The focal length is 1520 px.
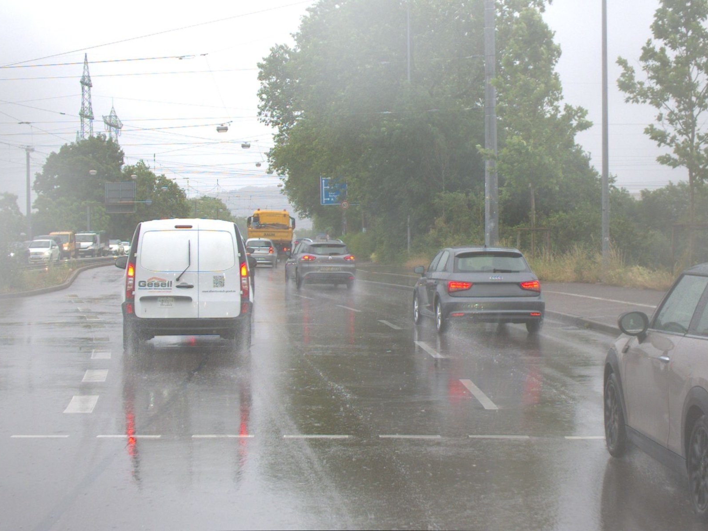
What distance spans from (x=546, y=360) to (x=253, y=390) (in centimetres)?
542

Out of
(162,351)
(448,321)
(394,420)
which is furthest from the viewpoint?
(448,321)

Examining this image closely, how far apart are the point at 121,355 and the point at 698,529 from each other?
12.8m

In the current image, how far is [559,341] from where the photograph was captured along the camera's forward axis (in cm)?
2325

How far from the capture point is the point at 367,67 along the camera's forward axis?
71.7m

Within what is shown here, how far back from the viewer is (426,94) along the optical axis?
6359 cm

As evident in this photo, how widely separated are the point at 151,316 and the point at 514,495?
36.1 ft

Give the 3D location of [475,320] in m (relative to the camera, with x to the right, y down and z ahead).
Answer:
(1.85, 0.82, 23.02)

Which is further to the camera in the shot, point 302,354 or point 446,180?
point 446,180

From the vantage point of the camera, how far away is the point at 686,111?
36612 mm

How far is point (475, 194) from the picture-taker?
58.3 m

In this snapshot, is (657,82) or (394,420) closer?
(394,420)

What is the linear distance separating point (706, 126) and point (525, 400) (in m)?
15.8

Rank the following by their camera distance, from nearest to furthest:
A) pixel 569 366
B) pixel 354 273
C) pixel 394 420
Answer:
pixel 394 420, pixel 569 366, pixel 354 273

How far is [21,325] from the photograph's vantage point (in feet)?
127

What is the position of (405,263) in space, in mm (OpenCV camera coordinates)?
(2396, -107, 69844)

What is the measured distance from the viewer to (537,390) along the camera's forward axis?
76.5ft

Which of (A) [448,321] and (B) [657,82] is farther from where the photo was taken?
(B) [657,82]

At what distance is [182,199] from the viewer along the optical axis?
1981cm

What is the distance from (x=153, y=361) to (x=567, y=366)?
709 centimetres

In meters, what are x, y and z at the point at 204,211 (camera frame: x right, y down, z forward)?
(-1.95, -0.69, 19.76)

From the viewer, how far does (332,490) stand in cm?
941

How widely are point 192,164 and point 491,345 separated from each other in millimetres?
5000
